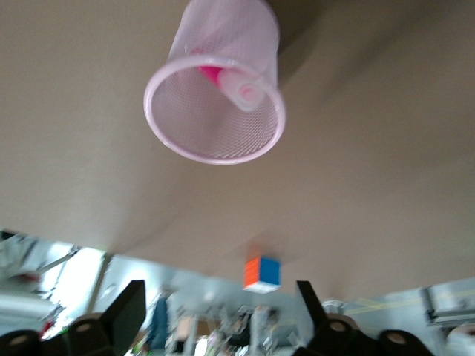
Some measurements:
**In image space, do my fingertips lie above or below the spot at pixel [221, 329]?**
above

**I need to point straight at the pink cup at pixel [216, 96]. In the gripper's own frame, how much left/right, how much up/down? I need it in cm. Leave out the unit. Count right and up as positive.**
(-0.9, 12.6)

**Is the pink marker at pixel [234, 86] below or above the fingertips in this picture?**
above

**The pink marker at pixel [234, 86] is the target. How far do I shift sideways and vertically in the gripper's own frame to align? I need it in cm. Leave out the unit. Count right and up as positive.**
(0.6, 12.5)

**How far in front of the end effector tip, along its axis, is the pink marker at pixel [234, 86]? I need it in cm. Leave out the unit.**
5.0

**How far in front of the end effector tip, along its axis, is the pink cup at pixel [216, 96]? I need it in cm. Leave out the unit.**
8.7

